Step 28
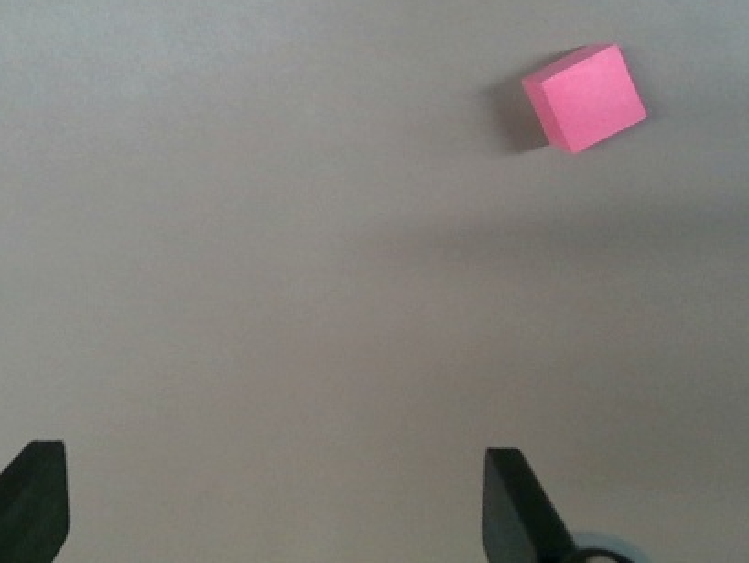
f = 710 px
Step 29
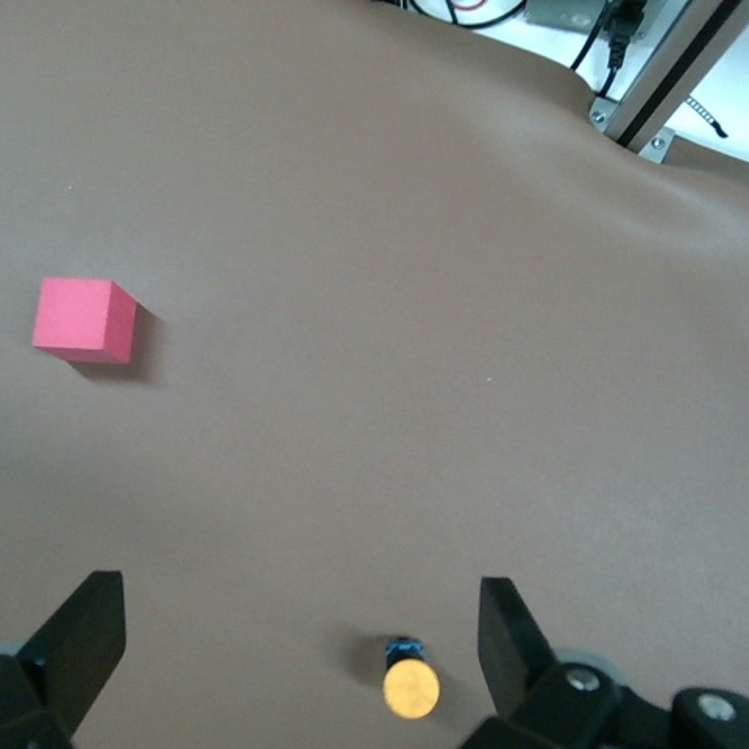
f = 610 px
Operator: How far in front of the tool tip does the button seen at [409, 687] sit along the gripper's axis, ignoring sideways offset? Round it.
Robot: About 24 centimetres
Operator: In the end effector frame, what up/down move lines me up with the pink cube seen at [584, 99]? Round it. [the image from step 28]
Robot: Up 12 centimetres
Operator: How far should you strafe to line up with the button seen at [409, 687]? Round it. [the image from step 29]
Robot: Right 6 centimetres
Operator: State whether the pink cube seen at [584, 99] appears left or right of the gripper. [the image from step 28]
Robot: Right
